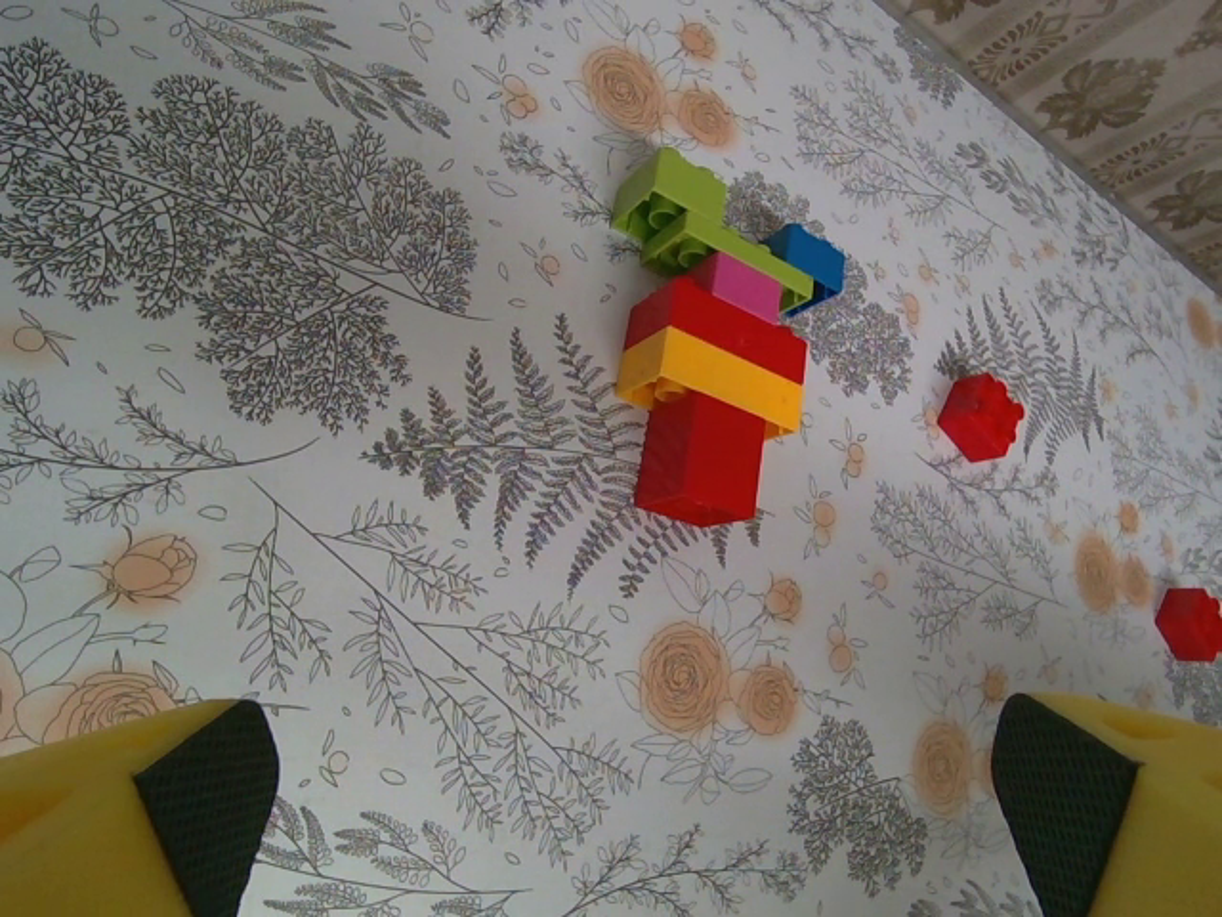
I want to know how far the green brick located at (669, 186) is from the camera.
It's about 27.2 cm away.

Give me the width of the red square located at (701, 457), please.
Around 4.2 cm across.

